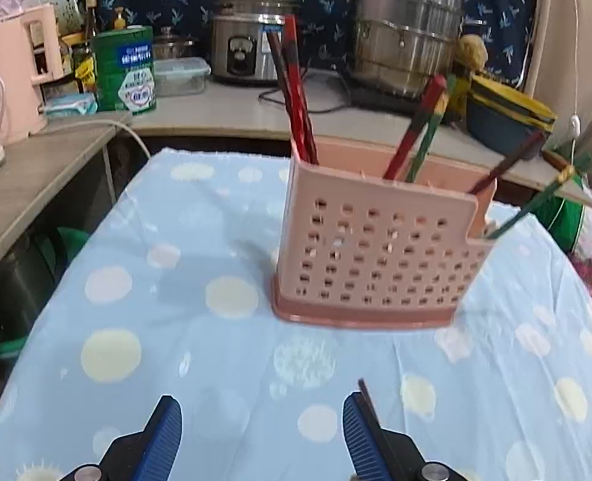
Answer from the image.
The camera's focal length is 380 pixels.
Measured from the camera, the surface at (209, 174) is 20.4 inches away.
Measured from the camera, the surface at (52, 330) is 10.9 inches away.
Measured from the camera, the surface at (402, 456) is 3.0 inches away.
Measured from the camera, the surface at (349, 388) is 10.9 inches away.
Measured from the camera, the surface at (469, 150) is 29.6 inches away.
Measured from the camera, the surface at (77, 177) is 25.4 inches away.
